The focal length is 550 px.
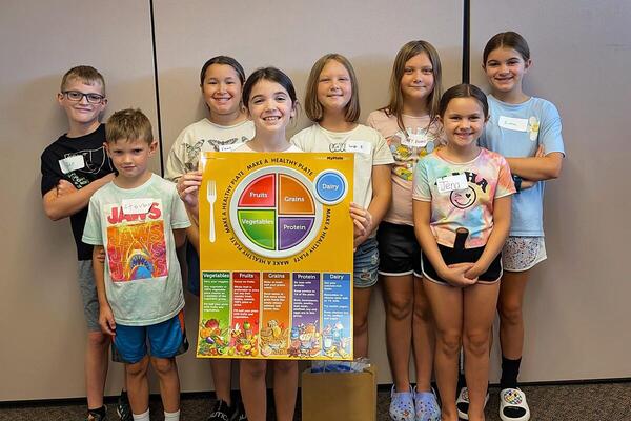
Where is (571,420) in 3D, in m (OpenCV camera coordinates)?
(1.14, 0.93, 2.45)

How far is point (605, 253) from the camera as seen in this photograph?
8.86ft

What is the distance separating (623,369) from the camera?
110 inches

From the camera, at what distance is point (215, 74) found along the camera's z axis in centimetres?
230

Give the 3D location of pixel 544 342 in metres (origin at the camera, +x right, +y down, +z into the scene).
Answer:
(1.14, 0.66, 2.76)

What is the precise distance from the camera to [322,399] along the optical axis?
221 centimetres

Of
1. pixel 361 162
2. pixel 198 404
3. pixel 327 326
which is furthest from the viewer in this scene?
pixel 198 404

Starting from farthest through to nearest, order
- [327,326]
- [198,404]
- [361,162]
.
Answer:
[198,404] > [361,162] > [327,326]

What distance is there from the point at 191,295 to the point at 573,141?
1.95 m

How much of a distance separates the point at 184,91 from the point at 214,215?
34.9 inches

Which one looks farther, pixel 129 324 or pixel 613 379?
pixel 613 379

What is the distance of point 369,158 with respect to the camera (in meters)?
2.25

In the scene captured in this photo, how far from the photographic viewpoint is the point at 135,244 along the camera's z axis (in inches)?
83.7

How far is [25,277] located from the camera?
2.62m

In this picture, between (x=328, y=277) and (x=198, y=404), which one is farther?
(x=198, y=404)

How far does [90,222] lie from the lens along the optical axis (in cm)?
215

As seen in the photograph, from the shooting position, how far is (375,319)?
8.83ft

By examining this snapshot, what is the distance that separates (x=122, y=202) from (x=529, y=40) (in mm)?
1921

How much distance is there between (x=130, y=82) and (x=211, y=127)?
0.45 m

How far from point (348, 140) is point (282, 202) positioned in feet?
1.79

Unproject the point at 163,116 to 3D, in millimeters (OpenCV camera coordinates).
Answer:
(-693, -429, 2518)

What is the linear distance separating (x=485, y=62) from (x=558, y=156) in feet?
1.68

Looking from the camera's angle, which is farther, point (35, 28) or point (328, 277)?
point (35, 28)
